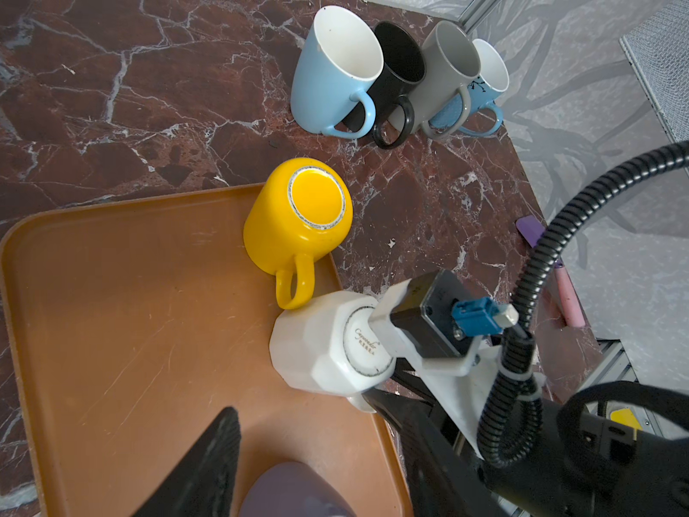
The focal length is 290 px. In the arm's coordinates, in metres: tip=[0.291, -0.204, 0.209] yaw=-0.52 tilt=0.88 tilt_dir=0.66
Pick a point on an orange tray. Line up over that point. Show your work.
Orange tray: pixel (143, 311)
Spot straight below the gripper: (226, 387)
Error right in the picture: about -0.075 m
Error up in the picture: about 0.060 m
Picture right, in the arm's axes = (cos(yaw), sin(yaw)) = (cos(-0.52), sin(-0.52)) = (0.868, -0.497)
Picture up, in the arm's axes = (-sin(yaw), cos(yaw)) = (0.497, 0.868)
Move = error right * picture right + error up * picture up = -0.075 * (0.868, -0.497) + 0.060 * (0.497, 0.868) = (-0.035, 0.089) m
New position = tip + move = (0.291, -0.204) + (-0.035, 0.089) = (0.256, -0.115) m
Distance to move = sqrt((-0.035)^2 + 0.089^2) = 0.096 m
Lined up already (within 0.02 m)? 0.096 >= 0.02, so no
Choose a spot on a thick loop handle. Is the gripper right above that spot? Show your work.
Thick loop handle: pixel (303, 263)
Spot straight below the gripper: (226, 387)
Error right in the picture: about 0.041 m
Error up in the picture: about 0.091 m
Picture right, in the arm's axes = (cos(yaw), sin(yaw)) = (cos(-0.52), sin(-0.52)) = (0.868, -0.497)
Picture up, in the arm's axes = (-sin(yaw), cos(yaw)) = (0.497, 0.868)
Move = error right * picture right + error up * picture up = 0.041 * (0.868, -0.497) + 0.091 * (0.497, 0.868) = (0.081, 0.059) m
New position = tip + move = (0.291, -0.204) + (0.081, 0.059) = (0.372, -0.145) m
Distance to move = sqrt(0.081^2 + 0.059^2) = 0.100 m
Lined up (within 0.02 m)? 0.100 >= 0.02, so no
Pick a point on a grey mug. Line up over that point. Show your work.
Grey mug: pixel (456, 74)
Spot straight below the gripper: (226, 387)
Error right in the picture: about 0.225 m
Error up in the picture: about 0.333 m
Picture right, in the arm's axes = (cos(yaw), sin(yaw)) = (cos(-0.52), sin(-0.52)) = (0.868, -0.497)
Picture up, in the arm's axes = (-sin(yaw), cos(yaw)) = (0.497, 0.868)
Move = error right * picture right + error up * picture up = 0.225 * (0.868, -0.497) + 0.333 * (0.497, 0.868) = (0.361, 0.177) m
New position = tip + move = (0.291, -0.204) + (0.361, 0.177) = (0.652, -0.027) m
Distance to move = sqrt(0.361^2 + 0.177^2) = 0.402 m
Lined up already (within 0.02 m)? 0.402 >= 0.02, so no
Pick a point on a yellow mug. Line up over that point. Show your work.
Yellow mug: pixel (298, 223)
Spot straight below the gripper: (226, 387)
Error right in the picture: about 0.028 m
Error up in the picture: about 0.114 m
Picture right, in the arm's axes = (cos(yaw), sin(yaw)) = (cos(-0.52), sin(-0.52)) = (0.868, -0.497)
Picture up, in the arm's axes = (-sin(yaw), cos(yaw)) = (0.497, 0.868)
Move = error right * picture right + error up * picture up = 0.028 * (0.868, -0.497) + 0.114 * (0.497, 0.868) = (0.081, 0.085) m
New position = tip + move = (0.291, -0.204) + (0.081, 0.085) = (0.372, -0.119) m
Distance to move = sqrt(0.081^2 + 0.085^2) = 0.117 m
Lined up already (within 0.02 m)? 0.117 >= 0.02, so no
